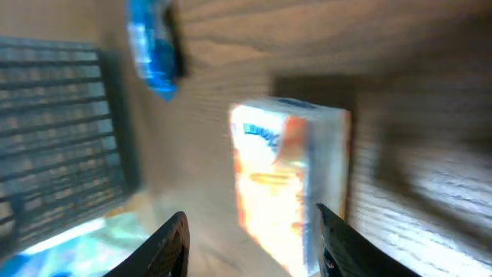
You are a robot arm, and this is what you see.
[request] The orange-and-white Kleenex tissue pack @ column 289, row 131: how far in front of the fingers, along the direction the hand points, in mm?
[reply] 17 mm
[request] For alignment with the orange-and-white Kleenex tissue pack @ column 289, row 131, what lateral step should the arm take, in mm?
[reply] 18 mm right
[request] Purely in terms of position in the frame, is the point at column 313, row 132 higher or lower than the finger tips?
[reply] higher
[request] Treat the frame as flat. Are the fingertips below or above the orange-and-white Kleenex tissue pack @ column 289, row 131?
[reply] below
